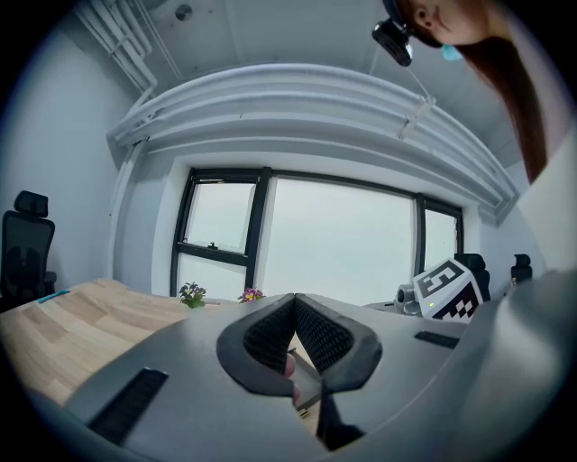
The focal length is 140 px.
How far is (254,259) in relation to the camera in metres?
1.154

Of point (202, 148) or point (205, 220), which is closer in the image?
point (202, 148)

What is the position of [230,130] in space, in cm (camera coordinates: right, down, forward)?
(-55.8, -92.8, 104.3)

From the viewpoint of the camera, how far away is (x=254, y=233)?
1.177 meters

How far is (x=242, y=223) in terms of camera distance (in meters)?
1.281

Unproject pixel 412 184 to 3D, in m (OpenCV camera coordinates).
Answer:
(1.165, -0.432, 1.004)

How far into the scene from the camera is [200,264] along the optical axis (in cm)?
125.6

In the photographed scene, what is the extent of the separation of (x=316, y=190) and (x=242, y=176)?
76.9 cm

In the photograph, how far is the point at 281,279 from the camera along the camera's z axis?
1216mm

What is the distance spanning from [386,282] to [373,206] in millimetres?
779

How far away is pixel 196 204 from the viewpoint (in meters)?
1.349

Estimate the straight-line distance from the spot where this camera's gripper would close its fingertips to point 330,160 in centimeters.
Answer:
110.2

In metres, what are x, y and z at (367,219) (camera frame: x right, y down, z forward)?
(0.749, -0.098, 1.218)

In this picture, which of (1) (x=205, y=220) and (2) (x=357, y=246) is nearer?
(2) (x=357, y=246)

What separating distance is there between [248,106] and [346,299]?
1784 millimetres

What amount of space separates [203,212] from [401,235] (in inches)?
83.57

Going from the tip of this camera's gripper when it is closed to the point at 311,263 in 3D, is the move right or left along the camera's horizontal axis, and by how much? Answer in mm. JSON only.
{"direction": "right", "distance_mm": 186}

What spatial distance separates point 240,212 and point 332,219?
892 millimetres

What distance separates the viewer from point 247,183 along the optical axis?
1.303 metres

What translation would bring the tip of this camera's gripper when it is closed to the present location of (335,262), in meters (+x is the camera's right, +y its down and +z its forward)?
(0.410, 0.244, 1.087)

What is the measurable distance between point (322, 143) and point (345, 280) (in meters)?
1.206

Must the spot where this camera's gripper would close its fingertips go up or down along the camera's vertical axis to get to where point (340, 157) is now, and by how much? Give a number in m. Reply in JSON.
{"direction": "up", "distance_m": 0.615}

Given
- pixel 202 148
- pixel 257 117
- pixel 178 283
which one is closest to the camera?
pixel 257 117

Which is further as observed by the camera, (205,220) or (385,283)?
(205,220)

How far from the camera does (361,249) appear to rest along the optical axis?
1192mm

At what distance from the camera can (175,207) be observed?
121.1 cm

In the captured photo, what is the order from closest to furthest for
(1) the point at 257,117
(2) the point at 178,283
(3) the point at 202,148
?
(1) the point at 257,117 → (3) the point at 202,148 → (2) the point at 178,283
